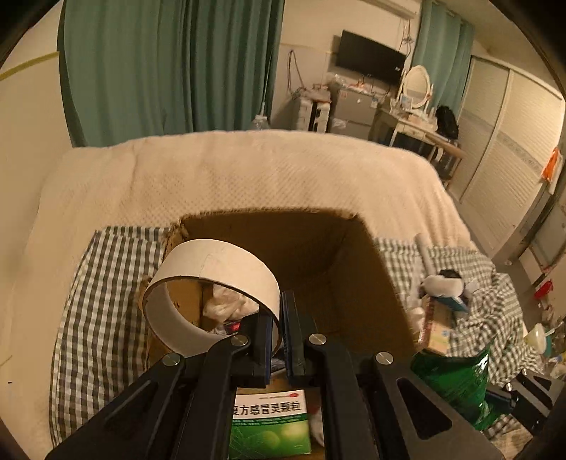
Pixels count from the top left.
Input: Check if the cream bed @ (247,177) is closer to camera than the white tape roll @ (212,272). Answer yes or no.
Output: no
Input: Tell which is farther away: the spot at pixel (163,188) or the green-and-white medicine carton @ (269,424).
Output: the spot at pixel (163,188)
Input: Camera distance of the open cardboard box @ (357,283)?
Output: 0.255 metres
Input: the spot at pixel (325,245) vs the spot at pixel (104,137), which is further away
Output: the spot at pixel (104,137)
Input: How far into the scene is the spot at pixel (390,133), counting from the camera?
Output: 1.691 metres
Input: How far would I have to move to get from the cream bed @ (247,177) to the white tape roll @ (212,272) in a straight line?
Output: 0.383 metres
